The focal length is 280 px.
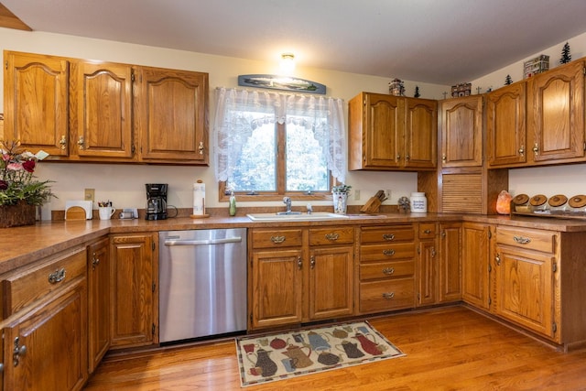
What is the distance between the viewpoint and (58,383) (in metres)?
1.30

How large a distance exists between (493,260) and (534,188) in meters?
0.89

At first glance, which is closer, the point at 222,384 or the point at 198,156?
the point at 222,384

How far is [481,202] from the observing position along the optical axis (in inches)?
113

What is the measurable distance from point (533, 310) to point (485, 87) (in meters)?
2.37

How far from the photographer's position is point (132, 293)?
77.8 inches

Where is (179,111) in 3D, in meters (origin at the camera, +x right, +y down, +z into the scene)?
(-0.93, -0.69, 2.32)

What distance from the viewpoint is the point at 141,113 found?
2.24 meters

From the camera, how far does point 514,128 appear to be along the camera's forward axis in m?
2.59

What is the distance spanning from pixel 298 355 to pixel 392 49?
267 centimetres

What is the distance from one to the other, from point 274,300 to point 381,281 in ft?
3.22

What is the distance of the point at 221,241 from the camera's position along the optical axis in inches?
84.0

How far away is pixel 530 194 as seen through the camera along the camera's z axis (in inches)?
108

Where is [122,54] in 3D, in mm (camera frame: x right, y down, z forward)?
(-1507, -1244, 2504)

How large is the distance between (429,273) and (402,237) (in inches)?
18.3

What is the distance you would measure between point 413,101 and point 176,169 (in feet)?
8.12

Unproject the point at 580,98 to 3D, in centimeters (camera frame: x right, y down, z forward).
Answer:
(215, -73, 212)

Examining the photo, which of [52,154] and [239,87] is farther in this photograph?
[239,87]

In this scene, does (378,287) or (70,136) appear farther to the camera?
(378,287)

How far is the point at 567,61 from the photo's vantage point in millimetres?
2363

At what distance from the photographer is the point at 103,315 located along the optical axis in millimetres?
1818
